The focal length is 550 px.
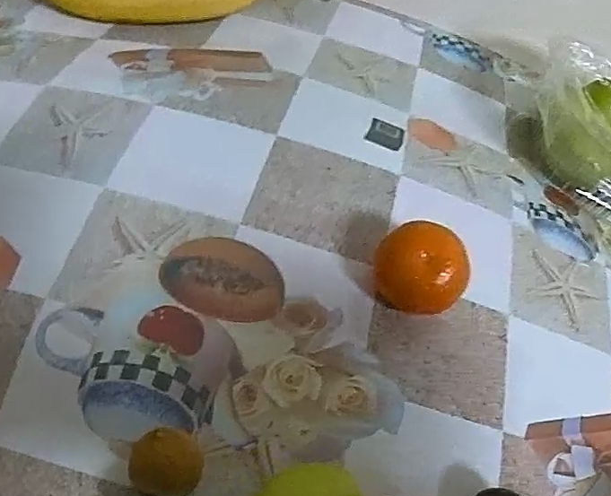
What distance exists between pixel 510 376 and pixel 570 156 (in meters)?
0.155

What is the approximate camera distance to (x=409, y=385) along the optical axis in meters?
0.221

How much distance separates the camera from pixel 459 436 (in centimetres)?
21.2

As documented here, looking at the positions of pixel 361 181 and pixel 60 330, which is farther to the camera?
pixel 361 181

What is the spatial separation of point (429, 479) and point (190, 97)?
0.230m

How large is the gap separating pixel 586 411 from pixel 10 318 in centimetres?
26.4

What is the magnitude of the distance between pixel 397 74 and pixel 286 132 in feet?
0.360

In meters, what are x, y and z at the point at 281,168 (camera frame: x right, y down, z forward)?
(-0.012, -0.041, 0.276)

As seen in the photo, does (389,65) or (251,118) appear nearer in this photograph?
(251,118)

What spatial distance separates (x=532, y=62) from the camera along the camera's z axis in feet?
1.374

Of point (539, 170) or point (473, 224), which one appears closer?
point (473, 224)

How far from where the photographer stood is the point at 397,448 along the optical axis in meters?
0.203

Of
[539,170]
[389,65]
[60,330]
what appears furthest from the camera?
[389,65]

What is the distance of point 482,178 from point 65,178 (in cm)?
22.2

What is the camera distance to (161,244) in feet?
0.773

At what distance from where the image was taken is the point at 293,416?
20.2cm

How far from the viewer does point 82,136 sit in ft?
0.867

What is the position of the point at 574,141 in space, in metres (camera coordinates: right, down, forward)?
(0.158, -0.075, 0.305)

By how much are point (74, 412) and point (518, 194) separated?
10.27 inches

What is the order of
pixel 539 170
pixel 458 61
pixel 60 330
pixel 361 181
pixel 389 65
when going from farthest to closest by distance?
pixel 458 61, pixel 389 65, pixel 539 170, pixel 361 181, pixel 60 330

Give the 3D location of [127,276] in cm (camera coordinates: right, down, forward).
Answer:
(-7.4, 0.9, 22.3)

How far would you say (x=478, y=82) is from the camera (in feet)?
1.253

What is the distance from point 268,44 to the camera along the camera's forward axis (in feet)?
1.137
